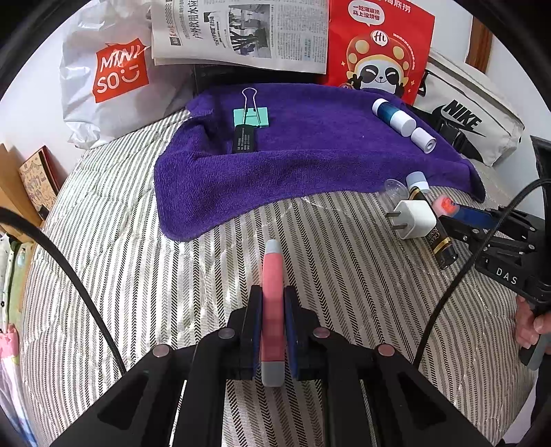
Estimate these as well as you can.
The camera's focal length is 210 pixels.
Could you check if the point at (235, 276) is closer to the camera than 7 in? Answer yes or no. yes
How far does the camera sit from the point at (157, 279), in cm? 13.0
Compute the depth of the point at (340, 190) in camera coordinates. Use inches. 6.9
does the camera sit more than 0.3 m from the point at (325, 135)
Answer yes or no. no
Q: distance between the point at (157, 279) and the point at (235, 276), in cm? 5.6
